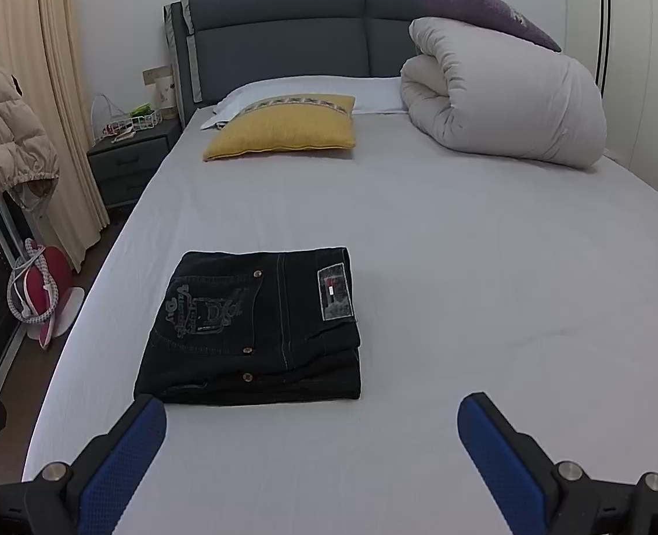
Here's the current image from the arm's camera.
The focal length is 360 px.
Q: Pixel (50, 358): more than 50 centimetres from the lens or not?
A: yes
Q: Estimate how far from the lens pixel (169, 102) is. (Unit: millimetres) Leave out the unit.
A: 1720
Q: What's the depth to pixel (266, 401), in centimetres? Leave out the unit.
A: 34.0
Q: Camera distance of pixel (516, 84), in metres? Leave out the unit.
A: 0.792
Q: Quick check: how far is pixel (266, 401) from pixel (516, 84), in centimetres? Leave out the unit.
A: 98.3
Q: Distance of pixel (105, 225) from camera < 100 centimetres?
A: no
